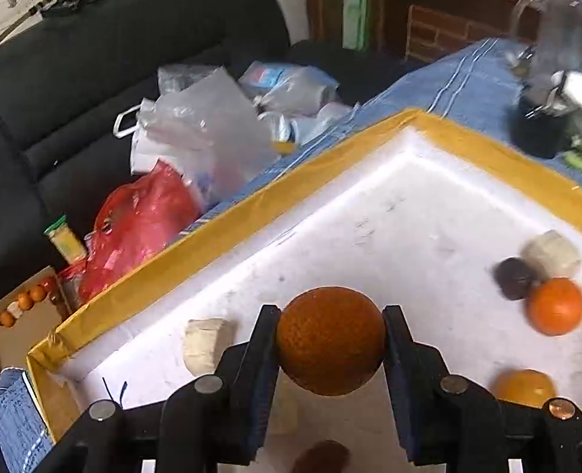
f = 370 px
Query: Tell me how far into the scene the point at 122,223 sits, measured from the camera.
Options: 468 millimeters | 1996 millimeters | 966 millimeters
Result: 468 millimeters
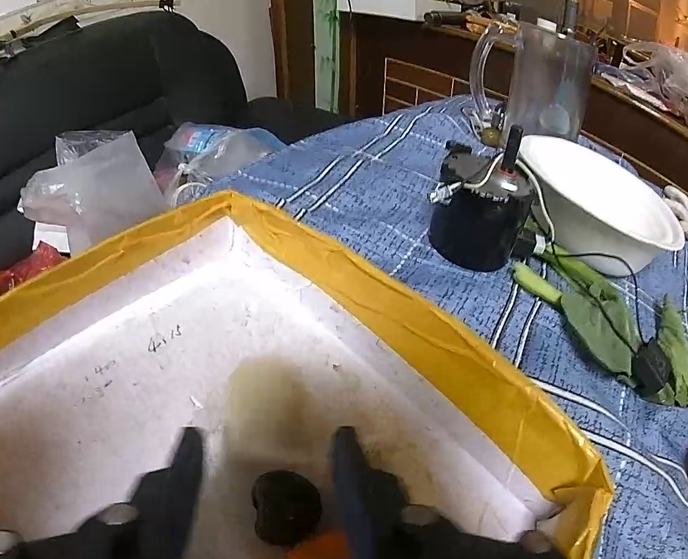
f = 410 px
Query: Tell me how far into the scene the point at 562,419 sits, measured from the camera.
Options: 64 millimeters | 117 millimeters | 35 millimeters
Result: 117 millimeters
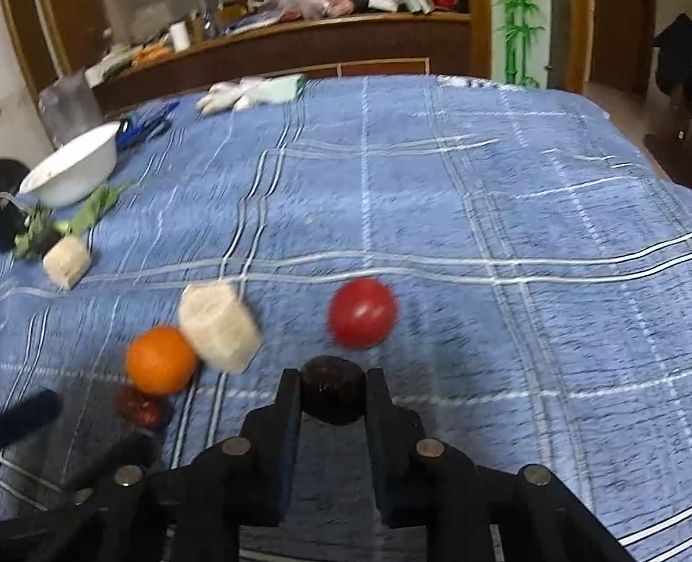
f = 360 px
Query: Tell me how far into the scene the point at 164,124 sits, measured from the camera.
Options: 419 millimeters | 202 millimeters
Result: 419 millimeters
